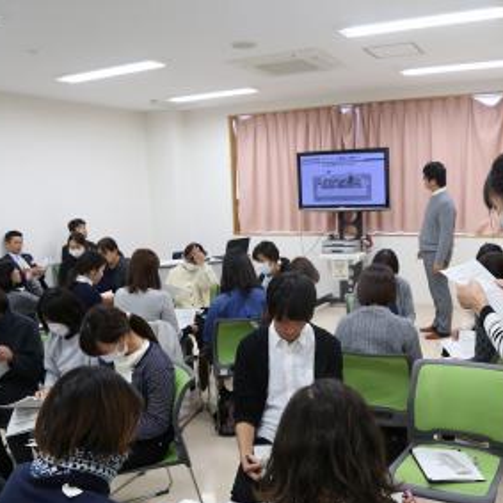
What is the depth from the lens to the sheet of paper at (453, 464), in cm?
227.6
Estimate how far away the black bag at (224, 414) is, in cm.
381.0
